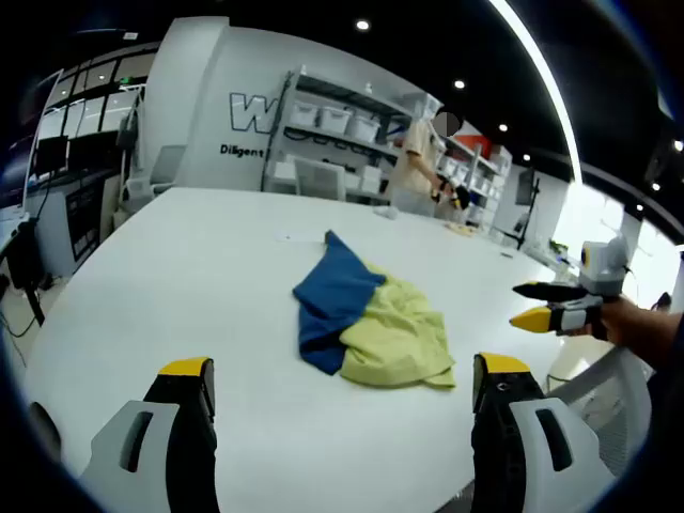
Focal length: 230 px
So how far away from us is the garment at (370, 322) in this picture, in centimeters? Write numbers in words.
twenty-nine centimetres
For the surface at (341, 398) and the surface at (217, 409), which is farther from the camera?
the surface at (341, 398)
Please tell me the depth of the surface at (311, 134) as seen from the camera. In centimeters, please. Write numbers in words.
two hundred forty-eight centimetres
